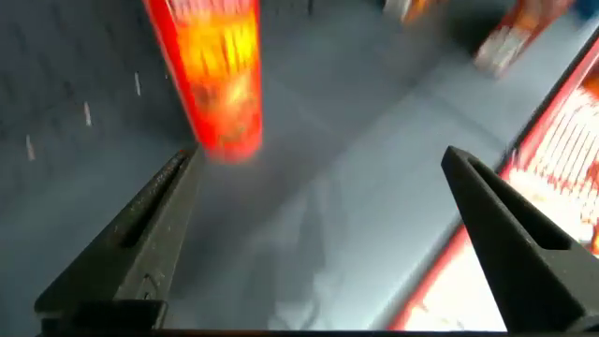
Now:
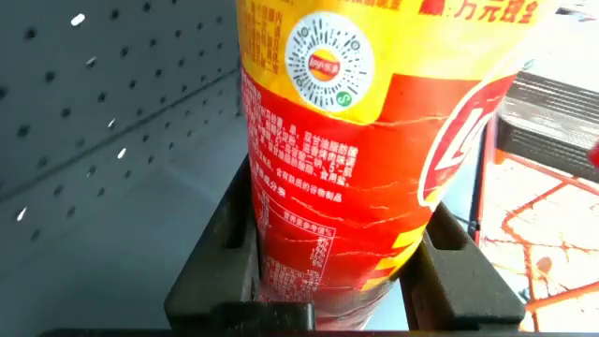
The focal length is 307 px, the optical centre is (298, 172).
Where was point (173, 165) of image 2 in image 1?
hidden
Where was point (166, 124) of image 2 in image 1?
hidden
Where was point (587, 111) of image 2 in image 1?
out of view
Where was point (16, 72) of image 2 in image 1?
out of view
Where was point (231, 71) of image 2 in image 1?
out of view
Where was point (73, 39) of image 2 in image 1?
out of view
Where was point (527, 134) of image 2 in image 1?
out of view
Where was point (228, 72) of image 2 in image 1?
out of view
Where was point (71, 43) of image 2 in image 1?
out of view
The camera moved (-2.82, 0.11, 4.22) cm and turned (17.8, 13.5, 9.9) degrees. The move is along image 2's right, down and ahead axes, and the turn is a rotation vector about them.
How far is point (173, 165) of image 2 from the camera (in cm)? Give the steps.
Match in image 1: hidden, so can't triangulate
Depth by eye ≈ 28.5 cm
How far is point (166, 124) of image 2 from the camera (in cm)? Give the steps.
Match in image 1: hidden, so can't triangulate
Depth by eye ≈ 27.8 cm
